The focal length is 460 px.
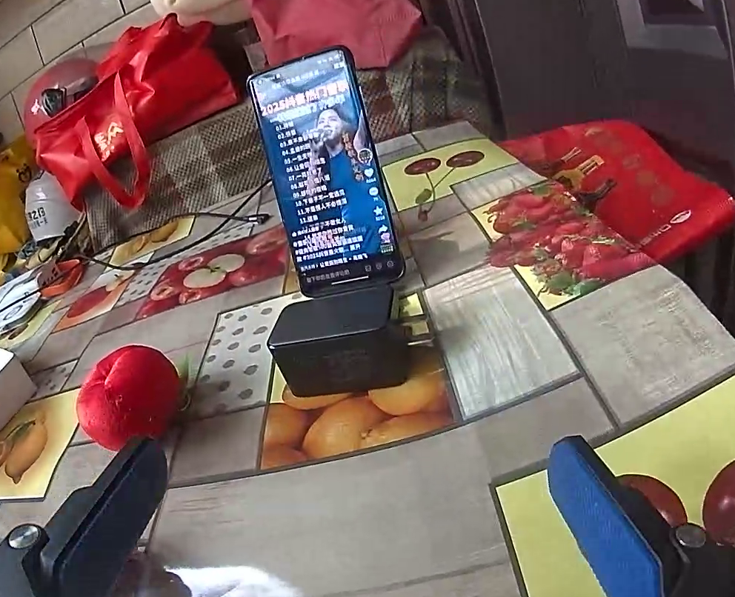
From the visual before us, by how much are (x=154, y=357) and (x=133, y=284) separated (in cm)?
29.1

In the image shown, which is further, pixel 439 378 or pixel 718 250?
pixel 718 250

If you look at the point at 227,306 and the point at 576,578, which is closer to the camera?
the point at 576,578

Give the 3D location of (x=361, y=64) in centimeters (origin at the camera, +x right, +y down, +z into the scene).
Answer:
(-0.7, -33.8, 60.1)

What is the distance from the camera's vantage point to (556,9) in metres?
0.56

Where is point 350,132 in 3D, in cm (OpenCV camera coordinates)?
(-1.0, -10.4, 27.6)

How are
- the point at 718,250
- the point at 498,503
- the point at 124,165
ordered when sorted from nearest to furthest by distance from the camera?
the point at 498,503
the point at 718,250
the point at 124,165

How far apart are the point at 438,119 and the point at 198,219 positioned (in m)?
0.38

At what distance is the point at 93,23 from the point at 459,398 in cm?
119.7

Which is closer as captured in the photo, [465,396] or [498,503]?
[498,503]

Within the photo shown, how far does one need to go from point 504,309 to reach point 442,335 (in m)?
0.04

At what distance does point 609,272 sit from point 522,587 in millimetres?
172

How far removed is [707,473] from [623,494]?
0.08 m

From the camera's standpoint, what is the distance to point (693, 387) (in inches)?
5.92

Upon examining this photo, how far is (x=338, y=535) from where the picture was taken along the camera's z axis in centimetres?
16.2

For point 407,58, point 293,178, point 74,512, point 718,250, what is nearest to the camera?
point 74,512

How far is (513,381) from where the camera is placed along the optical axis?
7.86 inches

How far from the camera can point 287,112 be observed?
279mm

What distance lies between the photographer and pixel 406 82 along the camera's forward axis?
613 millimetres

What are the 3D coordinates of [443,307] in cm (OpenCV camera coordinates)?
(4.5, 0.5, 26.9)

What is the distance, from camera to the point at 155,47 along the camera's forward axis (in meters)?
0.61

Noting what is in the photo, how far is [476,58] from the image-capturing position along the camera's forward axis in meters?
0.65

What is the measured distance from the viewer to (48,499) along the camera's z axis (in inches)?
8.48
